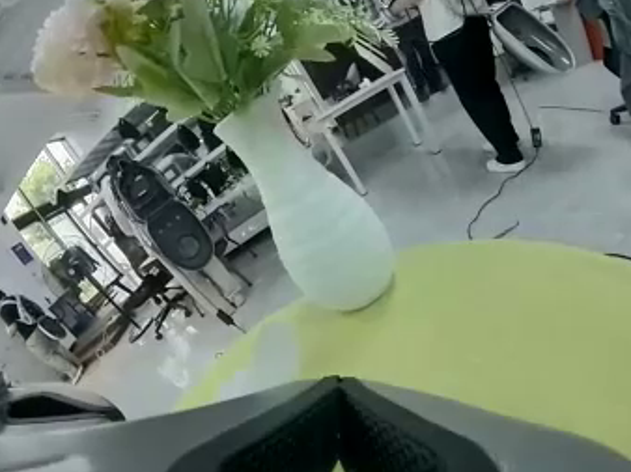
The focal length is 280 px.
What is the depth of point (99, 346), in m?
3.239
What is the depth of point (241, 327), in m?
1.747
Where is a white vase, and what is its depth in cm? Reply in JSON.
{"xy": [322, 237], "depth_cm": 22.3}
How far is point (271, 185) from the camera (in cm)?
21.9
